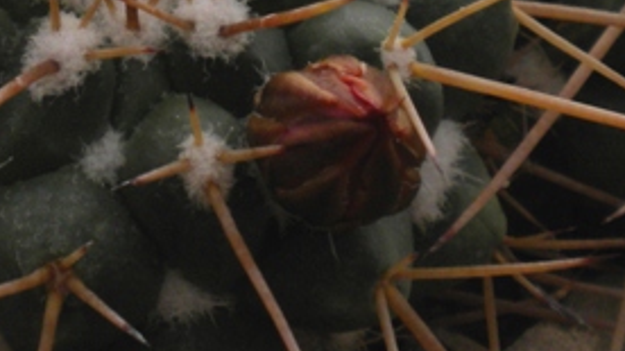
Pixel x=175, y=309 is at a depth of 5.1 inches.
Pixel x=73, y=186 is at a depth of 5.0 inches.
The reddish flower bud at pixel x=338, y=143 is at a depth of 4.7 inches.
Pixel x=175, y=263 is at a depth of 5.1 inches.
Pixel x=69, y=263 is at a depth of 4.9 inches.
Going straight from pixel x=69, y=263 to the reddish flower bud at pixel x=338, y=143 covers 0.8 inches.
